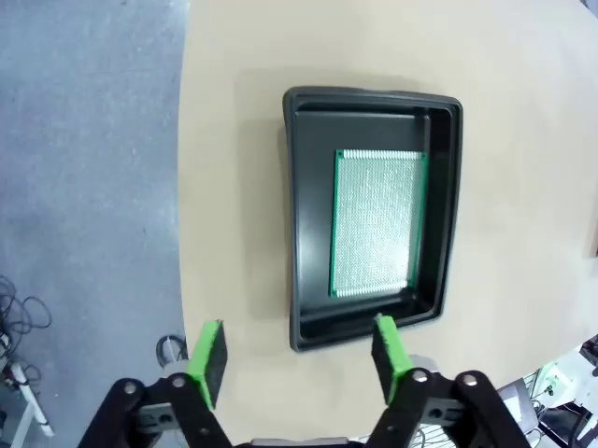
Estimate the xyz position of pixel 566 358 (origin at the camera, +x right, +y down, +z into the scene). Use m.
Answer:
(0.758, 0.371, 0.679)

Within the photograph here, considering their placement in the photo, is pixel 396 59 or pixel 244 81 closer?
pixel 244 81

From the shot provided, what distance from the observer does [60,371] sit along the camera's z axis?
1121 mm

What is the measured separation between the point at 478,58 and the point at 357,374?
32.5 centimetres

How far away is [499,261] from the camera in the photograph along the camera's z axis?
0.32m

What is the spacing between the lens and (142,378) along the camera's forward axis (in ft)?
4.06

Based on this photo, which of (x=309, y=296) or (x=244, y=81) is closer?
(x=244, y=81)

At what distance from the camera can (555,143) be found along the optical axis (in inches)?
11.91

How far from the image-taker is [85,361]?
1140 millimetres

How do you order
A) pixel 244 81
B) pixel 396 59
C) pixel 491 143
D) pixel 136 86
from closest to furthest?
pixel 244 81, pixel 396 59, pixel 491 143, pixel 136 86

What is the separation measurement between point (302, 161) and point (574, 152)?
1.195 ft

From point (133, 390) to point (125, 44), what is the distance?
1111 millimetres

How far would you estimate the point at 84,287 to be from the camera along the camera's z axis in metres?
1.06

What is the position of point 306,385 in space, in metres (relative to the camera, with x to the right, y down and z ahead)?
(0.007, 0.152, 0.300)

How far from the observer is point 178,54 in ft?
3.01

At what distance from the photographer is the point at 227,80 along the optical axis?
0.669 feet

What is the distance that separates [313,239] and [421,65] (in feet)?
0.54

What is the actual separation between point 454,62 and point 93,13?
3.657ft

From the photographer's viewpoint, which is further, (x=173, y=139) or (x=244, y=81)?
(x=173, y=139)

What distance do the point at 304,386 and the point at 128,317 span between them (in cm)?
108.2

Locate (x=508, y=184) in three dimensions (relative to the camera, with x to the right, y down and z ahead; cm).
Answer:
(21.4, -4.5, 29.6)

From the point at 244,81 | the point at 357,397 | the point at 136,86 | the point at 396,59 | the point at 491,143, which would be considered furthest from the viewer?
the point at 136,86

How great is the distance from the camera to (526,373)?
17.00 inches
